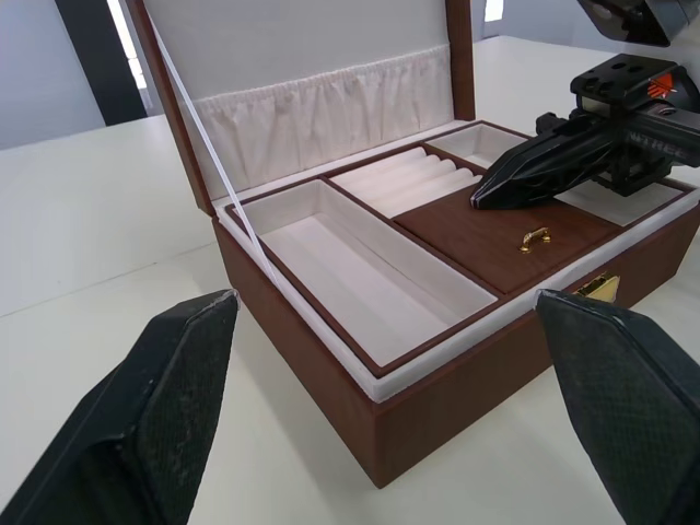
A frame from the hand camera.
> What depth does the camera see the spot at column 394, row 404 at (cm)? Roughly is fine. Digits only.
14
> Estimate how far the spot at column 490, row 276 lies from the spot at column 656, row 214 in the physical scene. Give it in cm. Roughly is fine. Digits only.
10
> Check: the spot at column 656, row 214 nearer than 10 centimetres to camera? (Y/N)
N
> The spot at column 499, row 216 farther than the spot at column 490, row 276 by (cm)? Roughly is fine. Digits only.
4
